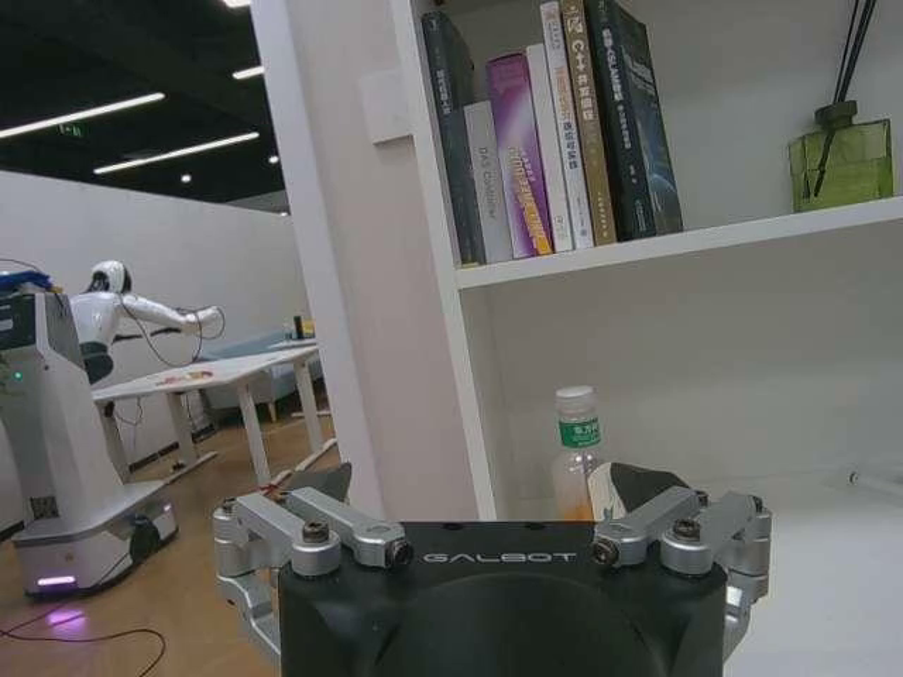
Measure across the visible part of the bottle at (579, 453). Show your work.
Physical span ≈ 4.0 cm
Edge pixels: (559, 453), (598, 453)
Span in pixels = 598 − 559 = 39 px
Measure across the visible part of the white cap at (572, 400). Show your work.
Physical span ≈ 4.0 cm
Edge pixels: (556, 400), (596, 400)
Span in pixels = 596 − 556 = 40 px
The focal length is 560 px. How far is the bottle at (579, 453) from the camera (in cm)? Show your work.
Distance from the camera = focal length × physical span ÷ span in pixels = 560 × 4.0 ÷ 39 = 57.4 cm
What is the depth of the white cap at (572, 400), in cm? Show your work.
Distance from the camera = focal length × physical span ÷ span in pixels = 560 × 4.0 ÷ 40 = 56.0 cm
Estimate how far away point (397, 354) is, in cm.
81.7
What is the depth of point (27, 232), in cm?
365.0
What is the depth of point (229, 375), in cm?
316.3
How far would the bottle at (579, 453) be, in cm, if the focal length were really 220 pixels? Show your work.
Distance from the camera = focal length × physical span ÷ span in pixels = 220 × 4.0 ÷ 39 = 22.6 cm
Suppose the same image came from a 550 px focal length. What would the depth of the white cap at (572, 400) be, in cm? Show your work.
Distance from the camera = focal length × physical span ÷ span in pixels = 550 × 4.0 ÷ 40 = 55.0 cm
